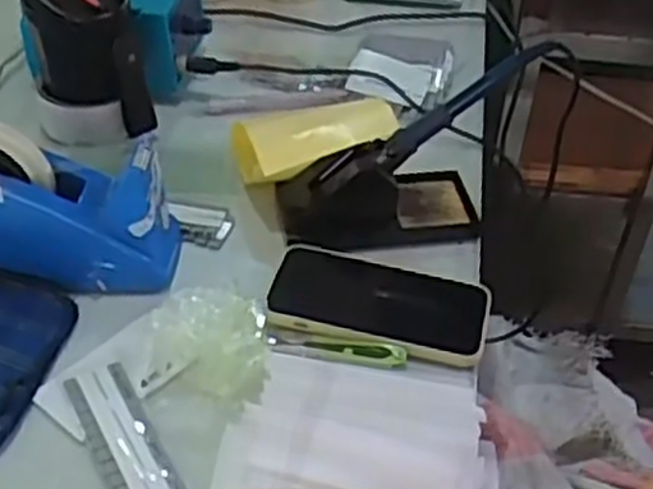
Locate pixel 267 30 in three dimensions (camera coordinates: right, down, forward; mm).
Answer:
(-64, -235, 1009)

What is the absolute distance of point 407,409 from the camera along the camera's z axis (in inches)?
22.96

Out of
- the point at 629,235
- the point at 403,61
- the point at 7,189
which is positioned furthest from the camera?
the point at 629,235

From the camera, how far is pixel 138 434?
0.590m

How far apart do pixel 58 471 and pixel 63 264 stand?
0.167 meters

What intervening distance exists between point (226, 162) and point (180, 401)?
0.250 metres

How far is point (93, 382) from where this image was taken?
0.621 m

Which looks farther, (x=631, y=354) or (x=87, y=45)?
(x=631, y=354)

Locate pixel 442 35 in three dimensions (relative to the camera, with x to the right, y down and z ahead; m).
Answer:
(0.134, -0.241, 1.054)

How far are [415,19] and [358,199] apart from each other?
0.390 m

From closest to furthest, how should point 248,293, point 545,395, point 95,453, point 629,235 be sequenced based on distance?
point 95,453 → point 248,293 → point 545,395 → point 629,235

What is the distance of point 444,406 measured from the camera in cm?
58.9

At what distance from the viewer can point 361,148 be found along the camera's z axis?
0.735m

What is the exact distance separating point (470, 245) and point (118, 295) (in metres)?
0.286

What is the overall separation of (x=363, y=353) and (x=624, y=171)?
98.5 centimetres

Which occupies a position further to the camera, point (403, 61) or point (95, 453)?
point (403, 61)

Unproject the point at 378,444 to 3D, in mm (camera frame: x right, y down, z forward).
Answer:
(32, 123, 559)

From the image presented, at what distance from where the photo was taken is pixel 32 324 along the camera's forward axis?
654mm

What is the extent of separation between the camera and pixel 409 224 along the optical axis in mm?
767

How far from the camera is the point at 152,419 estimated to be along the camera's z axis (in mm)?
606

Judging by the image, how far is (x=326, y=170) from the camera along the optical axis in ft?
2.431

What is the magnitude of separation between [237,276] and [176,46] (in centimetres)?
27.3
